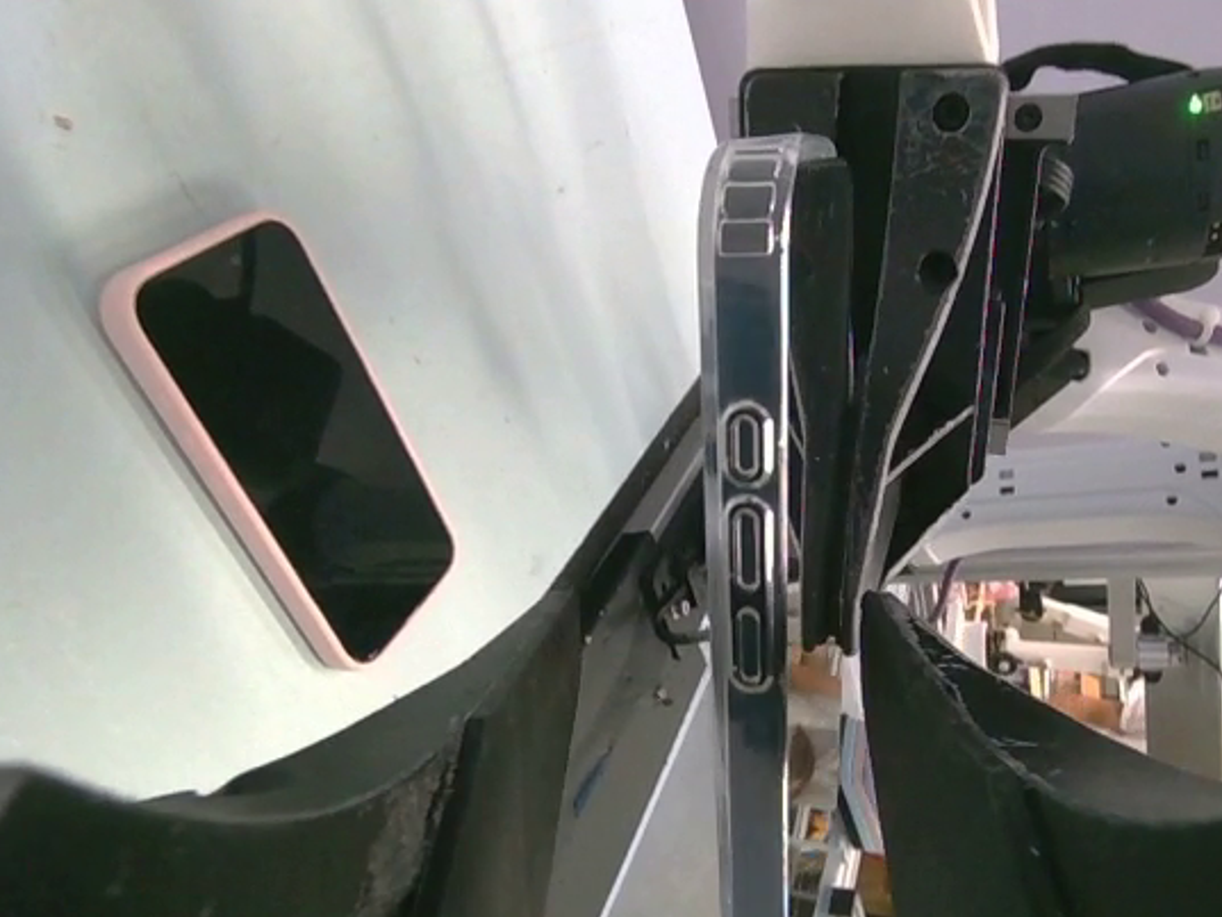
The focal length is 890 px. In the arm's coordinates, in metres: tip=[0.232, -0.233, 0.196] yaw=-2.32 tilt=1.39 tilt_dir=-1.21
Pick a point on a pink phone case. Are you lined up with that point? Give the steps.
Pink phone case: at (119, 299)
Spot straight below the gripper: (16, 632)
Offset right in the image: about 0.008 m
Offset up in the image: about 0.091 m
Image right, in the arm's axes = (cos(yaw), sin(yaw)) = (cos(-2.32), sin(-2.32)) = (-0.681, -0.732)
Image up, in the arm's axes = (-sin(yaw), cos(yaw)) = (0.732, -0.681)
Move = offset right * image right + offset up * image up = 0.008 * (-0.681, -0.732) + 0.091 * (0.732, -0.681) = (0.061, -0.068) m
Goal = tip + move = (0.232, -0.233) + (0.061, -0.068) = (0.293, -0.301) m
Length of the move = sqrt(0.061^2 + (-0.068)^2) = 0.091 m
Lined up (within 0.02 m)? 0.091 >= 0.02, so no
